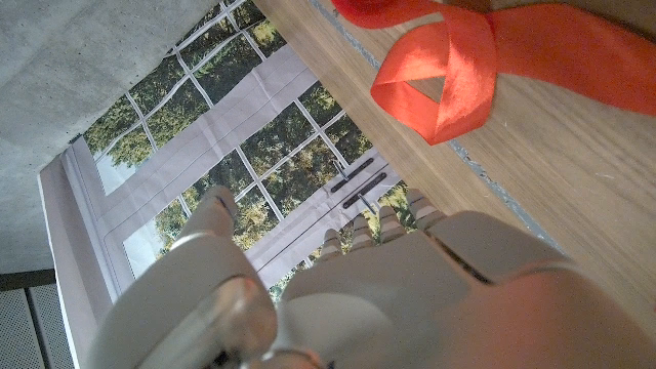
Input: For this image, determine the depth of point (93, 285). (in m) Digits only.
Output: 0.618
Input: dist point (94, 118) to point (116, 259)? (in m) Digits only.
Output: 0.451
Input: What is the distance between the camera and point (254, 38)? (in m) Digits only.
Output: 0.679
Input: I want to know how far point (335, 122) is from the camera. (in m) Digits only.
Output: 0.590
